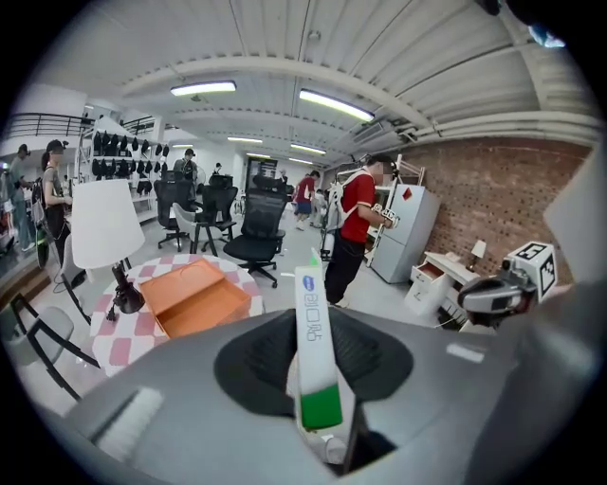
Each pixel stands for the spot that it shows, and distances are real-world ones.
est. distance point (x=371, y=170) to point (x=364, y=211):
0.41 meters.
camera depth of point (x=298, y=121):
3.09 meters.
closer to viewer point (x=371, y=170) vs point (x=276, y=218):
Point (x=371, y=170).
